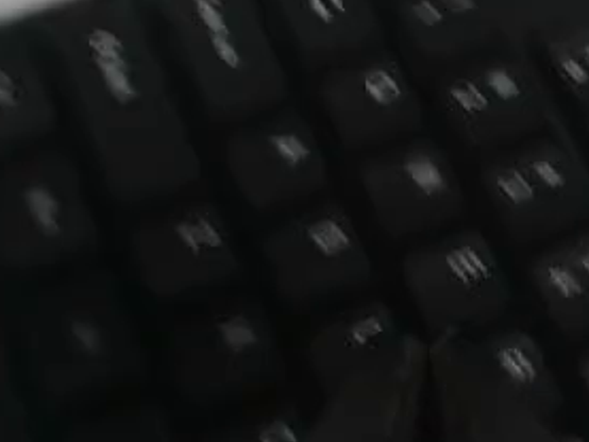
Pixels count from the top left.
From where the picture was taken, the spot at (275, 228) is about 17.4 cm away.
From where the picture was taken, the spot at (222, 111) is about 18.1 cm away.
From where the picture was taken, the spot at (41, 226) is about 17.7 cm away.
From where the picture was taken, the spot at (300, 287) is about 17.0 cm away.
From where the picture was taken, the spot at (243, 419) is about 16.5 cm away.
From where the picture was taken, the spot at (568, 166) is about 17.5 cm away.
